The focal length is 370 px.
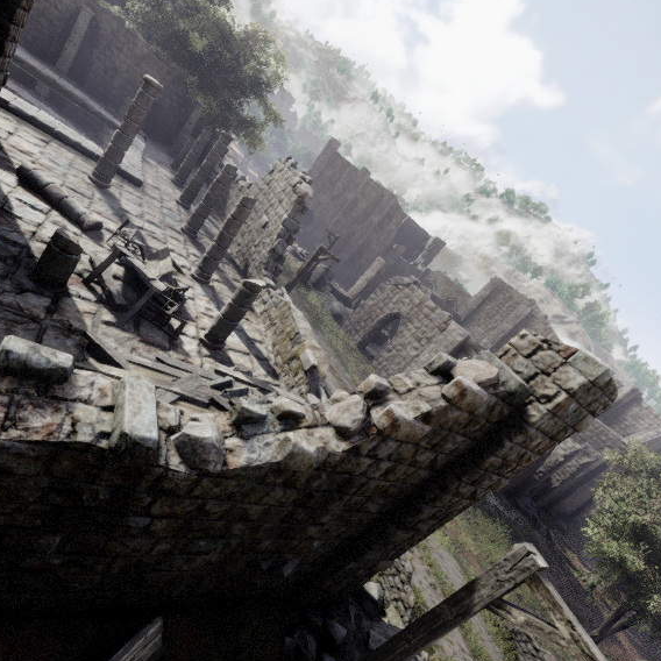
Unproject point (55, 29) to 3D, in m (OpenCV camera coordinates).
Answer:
(-16.25, -17.75, 21.45)

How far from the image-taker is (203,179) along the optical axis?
1726cm

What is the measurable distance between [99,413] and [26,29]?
97.3 ft

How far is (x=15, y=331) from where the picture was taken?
6126mm

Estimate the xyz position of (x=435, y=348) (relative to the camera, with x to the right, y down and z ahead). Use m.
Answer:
(6.10, 1.04, 21.83)

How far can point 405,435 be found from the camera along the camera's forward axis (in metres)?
5.14

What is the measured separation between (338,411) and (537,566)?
9.59 feet

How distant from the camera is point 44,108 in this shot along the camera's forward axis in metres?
16.2

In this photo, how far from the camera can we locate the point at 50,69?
21.0 meters

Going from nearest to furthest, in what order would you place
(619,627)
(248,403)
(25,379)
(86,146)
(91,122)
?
(25,379) → (248,403) → (86,146) → (619,627) → (91,122)

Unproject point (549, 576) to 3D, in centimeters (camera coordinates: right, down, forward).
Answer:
(1087, 1222, 1886)

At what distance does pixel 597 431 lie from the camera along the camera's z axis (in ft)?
105

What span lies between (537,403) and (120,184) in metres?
15.8

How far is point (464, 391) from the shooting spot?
5049 millimetres

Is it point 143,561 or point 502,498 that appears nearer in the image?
point 143,561

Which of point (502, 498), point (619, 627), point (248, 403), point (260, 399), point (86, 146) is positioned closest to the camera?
point (248, 403)

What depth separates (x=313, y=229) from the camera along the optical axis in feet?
156

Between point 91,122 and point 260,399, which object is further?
point 91,122

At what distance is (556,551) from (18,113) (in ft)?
114

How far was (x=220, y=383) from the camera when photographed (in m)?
8.05

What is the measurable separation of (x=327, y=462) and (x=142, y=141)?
23.5 metres

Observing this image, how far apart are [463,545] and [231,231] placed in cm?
1451

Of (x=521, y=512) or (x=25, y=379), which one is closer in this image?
(x=25, y=379)
